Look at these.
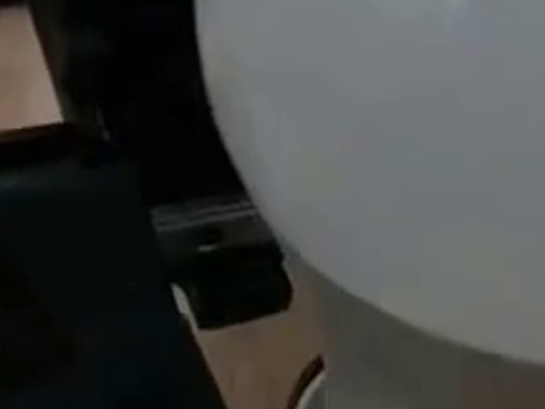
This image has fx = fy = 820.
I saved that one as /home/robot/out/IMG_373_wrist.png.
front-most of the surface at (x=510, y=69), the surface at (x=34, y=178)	surface at (x=510, y=69)
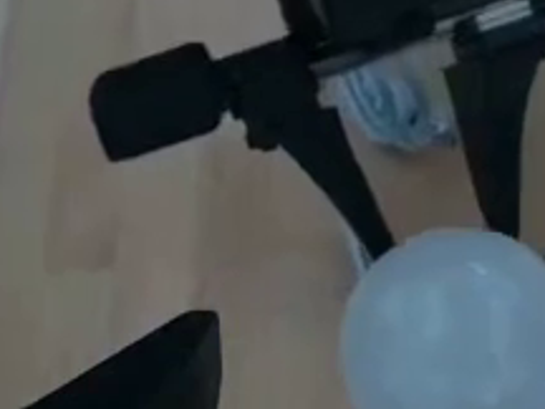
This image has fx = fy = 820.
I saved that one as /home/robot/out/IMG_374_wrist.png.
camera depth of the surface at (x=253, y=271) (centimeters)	37.6
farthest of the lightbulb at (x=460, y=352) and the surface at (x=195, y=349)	lightbulb at (x=460, y=352)
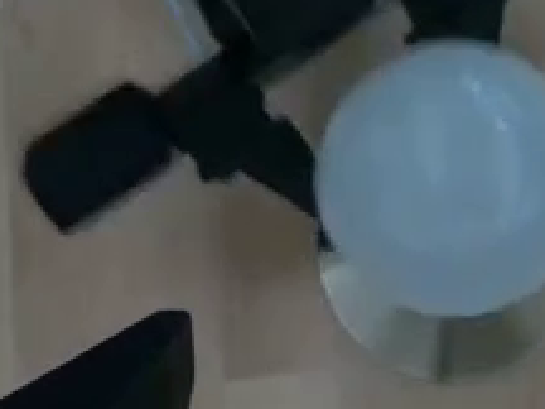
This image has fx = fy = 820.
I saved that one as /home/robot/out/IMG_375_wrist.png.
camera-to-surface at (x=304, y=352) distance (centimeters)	31.0
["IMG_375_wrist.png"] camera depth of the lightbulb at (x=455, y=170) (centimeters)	17.1
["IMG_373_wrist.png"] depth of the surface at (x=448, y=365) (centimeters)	6.7
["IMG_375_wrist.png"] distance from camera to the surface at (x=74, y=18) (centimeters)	36.0
